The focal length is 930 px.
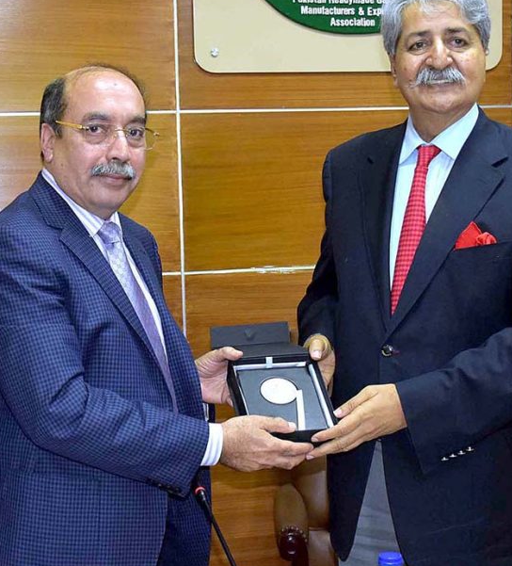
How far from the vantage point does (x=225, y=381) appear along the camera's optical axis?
8.16 ft

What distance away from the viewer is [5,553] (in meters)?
1.93

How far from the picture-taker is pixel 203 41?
334 cm

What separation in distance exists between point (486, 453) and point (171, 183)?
177 centimetres

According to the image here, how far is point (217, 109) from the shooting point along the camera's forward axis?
342 centimetres

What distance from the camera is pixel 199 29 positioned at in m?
3.33

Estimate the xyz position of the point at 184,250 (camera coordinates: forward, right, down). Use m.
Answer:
(3.46, -0.26, -0.12)

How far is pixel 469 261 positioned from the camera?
202 cm

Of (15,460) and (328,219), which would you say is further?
(328,219)

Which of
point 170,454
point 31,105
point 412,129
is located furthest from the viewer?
point 31,105

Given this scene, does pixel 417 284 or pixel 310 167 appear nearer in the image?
pixel 417 284

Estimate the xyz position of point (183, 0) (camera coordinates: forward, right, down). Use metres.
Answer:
(3.35, -0.26, -1.01)

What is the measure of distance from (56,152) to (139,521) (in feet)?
2.83

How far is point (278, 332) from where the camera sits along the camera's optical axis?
2.26m

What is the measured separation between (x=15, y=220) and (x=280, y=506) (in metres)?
1.60

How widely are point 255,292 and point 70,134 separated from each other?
4.80 feet

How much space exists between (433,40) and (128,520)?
1273 millimetres

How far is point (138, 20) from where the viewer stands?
332 cm

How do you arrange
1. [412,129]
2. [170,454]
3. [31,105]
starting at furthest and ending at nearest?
1. [31,105]
2. [412,129]
3. [170,454]

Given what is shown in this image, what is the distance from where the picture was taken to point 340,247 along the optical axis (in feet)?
7.39

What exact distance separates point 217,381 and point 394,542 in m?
0.64

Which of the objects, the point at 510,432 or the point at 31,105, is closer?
the point at 510,432

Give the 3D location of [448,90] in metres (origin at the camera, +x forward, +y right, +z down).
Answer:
(2.12, 0.44, -0.44)
